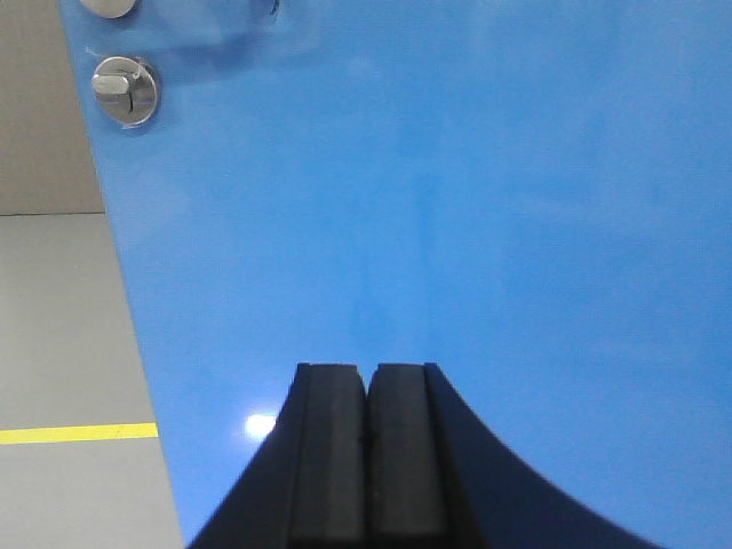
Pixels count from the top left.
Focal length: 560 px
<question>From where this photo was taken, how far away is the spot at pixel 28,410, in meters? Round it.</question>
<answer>1.59 m.</answer>
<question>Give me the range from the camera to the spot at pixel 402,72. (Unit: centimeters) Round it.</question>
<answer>45 cm.</answer>
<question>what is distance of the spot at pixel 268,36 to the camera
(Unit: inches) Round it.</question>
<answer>17 in.</answer>
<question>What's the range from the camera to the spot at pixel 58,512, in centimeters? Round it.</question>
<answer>126 cm.</answer>
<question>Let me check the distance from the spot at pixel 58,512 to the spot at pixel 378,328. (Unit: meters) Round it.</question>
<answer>1.10 m.</answer>
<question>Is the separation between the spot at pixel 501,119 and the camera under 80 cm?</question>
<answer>Yes.</answer>
